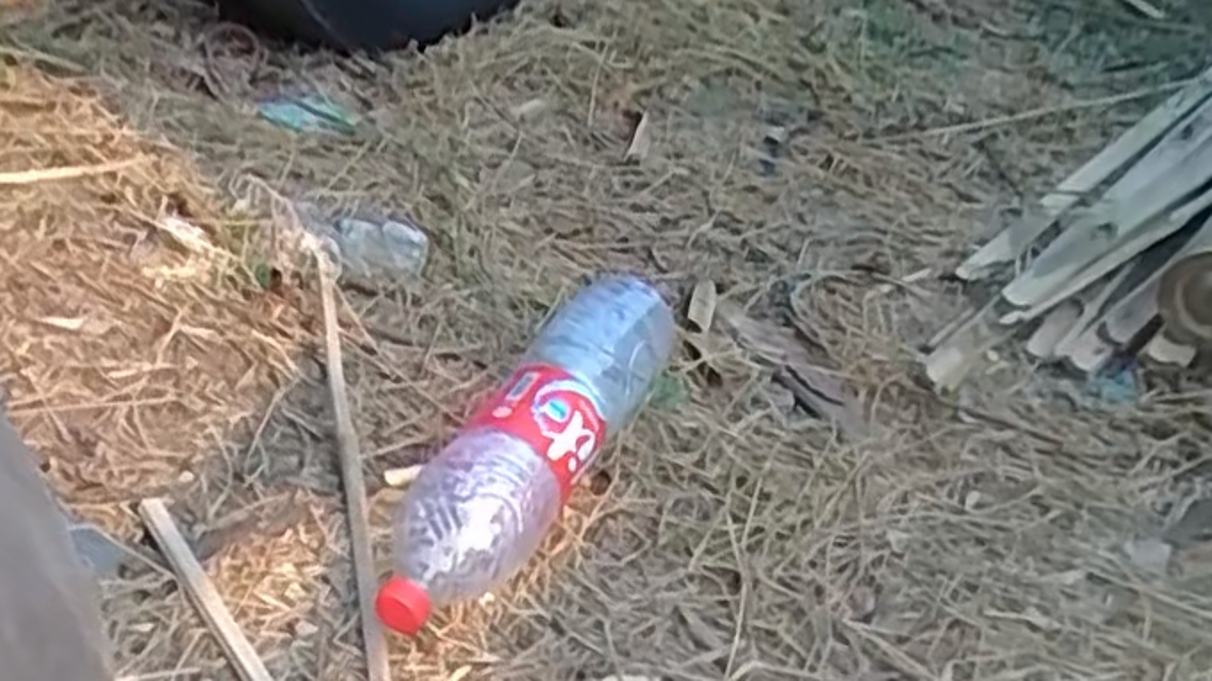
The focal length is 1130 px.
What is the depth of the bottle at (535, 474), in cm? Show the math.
Endpoints: (661, 294), (381, 623)
True size ≈ 28.5 cm
Size in pixels = √((661 - 381)² + (623 - 294)²) = 432 px
Depth = focal length · true size / size in pixels = 1130 · 28.5 / 432 = 74.5 cm
